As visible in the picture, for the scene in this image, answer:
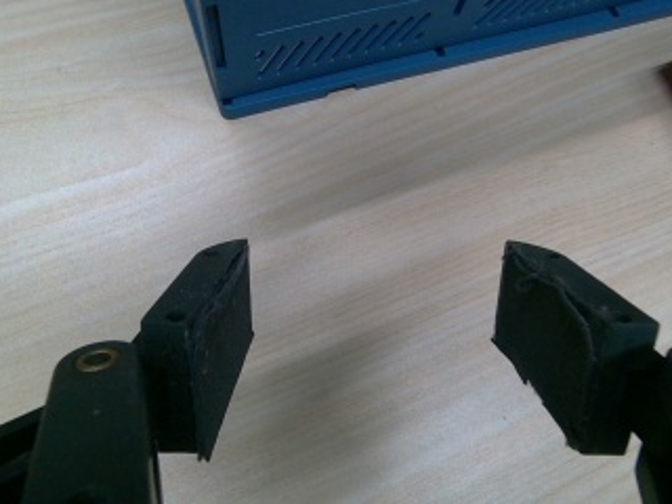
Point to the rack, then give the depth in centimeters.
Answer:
[397,40], 15.8 centimeters

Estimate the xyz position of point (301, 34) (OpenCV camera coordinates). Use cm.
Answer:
(-1.1, -6.6, 13.8)

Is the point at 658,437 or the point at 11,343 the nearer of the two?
the point at 658,437

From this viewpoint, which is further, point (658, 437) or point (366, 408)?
point (366, 408)

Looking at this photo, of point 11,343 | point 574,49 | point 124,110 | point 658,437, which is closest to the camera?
point 658,437

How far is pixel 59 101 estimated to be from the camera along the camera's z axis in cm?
15.4

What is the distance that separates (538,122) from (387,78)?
61 mm

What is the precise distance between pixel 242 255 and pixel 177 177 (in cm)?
7.0

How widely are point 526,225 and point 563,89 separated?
0.209 feet

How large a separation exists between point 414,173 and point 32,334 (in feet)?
0.430

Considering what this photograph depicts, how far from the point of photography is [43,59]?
158mm

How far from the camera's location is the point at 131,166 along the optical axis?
5.91 inches

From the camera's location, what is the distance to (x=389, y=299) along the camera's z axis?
0.147 metres

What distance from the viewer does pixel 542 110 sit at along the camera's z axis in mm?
177

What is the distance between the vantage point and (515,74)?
180mm

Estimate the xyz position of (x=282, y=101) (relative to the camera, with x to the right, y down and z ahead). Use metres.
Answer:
(-0.019, -0.053, 0.160)

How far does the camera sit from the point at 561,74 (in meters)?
0.183

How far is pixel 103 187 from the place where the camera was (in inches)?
5.77
